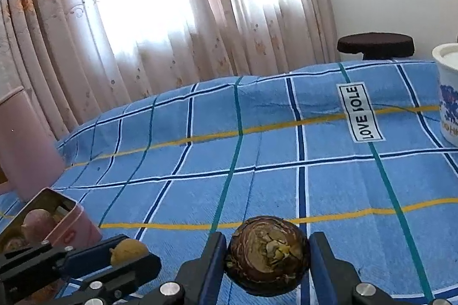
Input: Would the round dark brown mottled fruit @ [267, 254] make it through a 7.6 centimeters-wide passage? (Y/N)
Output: Y
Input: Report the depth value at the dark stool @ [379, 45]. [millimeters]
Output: 1591 millimeters
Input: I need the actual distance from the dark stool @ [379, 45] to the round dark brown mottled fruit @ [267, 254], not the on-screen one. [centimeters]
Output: 193.4 centimeters
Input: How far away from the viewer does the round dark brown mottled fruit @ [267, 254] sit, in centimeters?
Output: 10.6 centimeters
